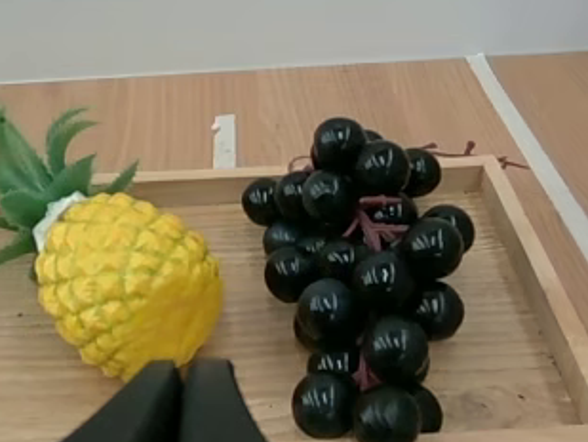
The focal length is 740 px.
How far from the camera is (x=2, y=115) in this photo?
0.949ft

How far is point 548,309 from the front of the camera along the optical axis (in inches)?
10.83

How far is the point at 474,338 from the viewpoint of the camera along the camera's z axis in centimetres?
28.3

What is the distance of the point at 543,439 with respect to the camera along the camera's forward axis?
0.750 feet

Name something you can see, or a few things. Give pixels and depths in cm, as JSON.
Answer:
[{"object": "yellow pineapple", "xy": [126, 281], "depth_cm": 23.3}]

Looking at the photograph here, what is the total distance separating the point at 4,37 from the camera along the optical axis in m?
0.453

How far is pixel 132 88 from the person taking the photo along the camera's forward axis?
1.521 ft

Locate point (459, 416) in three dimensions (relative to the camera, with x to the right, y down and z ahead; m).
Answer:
(0.056, 0.066, 0.255)

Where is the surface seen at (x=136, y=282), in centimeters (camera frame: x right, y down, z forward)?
(-5.0, 1.9, 23.2)

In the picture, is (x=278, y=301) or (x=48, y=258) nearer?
(x=48, y=258)

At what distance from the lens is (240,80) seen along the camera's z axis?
0.467 m

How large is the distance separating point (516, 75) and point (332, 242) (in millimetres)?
249

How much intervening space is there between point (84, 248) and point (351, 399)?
0.098m

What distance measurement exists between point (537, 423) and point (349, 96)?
0.810 ft

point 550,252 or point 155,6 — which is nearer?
point 550,252

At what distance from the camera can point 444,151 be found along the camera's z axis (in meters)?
0.398

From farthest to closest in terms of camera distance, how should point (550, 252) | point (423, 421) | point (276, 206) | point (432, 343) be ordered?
point (550, 252), point (276, 206), point (432, 343), point (423, 421)

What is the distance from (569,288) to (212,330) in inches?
5.90
